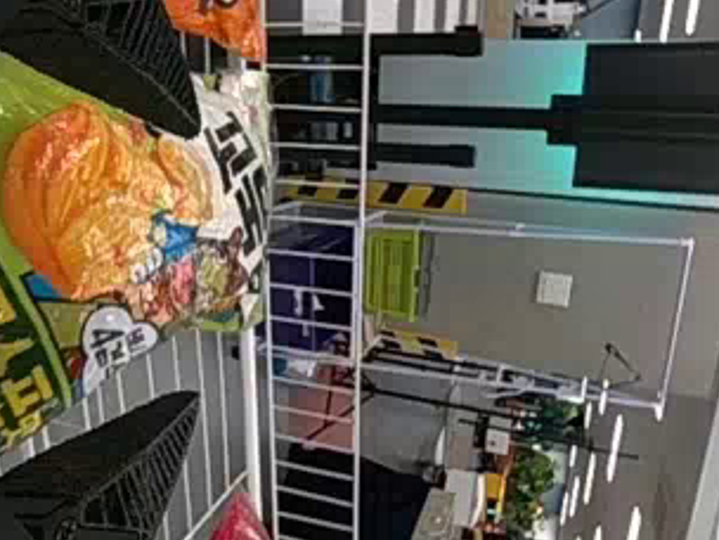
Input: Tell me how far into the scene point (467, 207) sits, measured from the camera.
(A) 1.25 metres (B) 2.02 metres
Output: B
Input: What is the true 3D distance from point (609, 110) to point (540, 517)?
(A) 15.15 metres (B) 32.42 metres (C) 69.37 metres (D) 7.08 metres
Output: D
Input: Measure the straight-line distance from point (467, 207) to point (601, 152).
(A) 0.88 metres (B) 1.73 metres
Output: A
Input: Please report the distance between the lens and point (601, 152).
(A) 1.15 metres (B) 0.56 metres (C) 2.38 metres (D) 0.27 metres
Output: A
